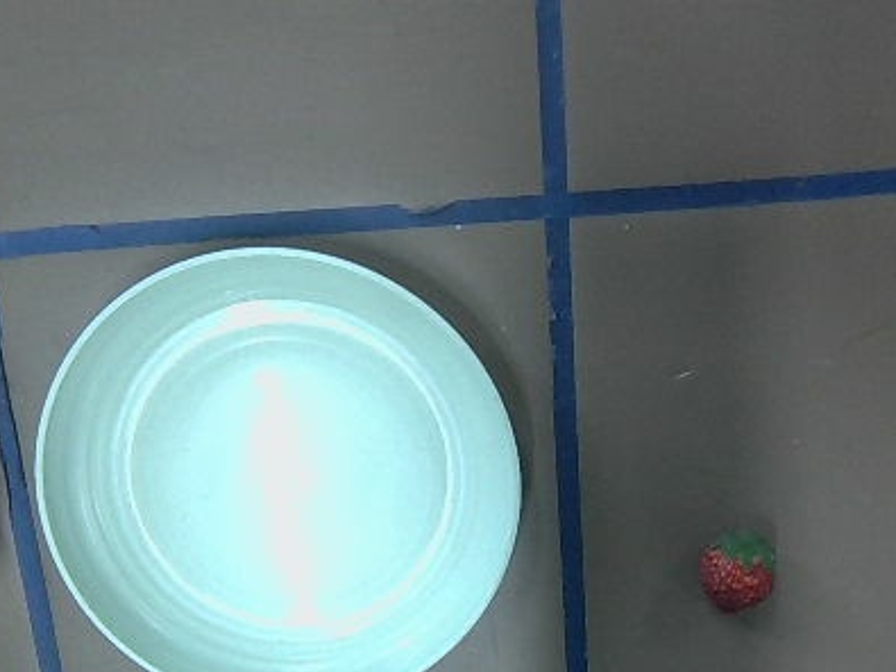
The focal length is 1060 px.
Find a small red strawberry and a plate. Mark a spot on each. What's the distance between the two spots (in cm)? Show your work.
Small red strawberry: at (736, 568), depth ≈ 44.8 cm
Plate: at (282, 471), depth ≈ 45.2 cm
Difference across the image ≈ 19.7 cm
Depth difference = 45.2 − 44.8 = 0.4 cm
Total distance = √(difference across the image² + depth difference²) = √(19.7² + 0.4²) = 19.7 cm
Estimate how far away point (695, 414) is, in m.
0.456
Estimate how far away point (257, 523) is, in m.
0.457
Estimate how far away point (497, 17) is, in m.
0.412
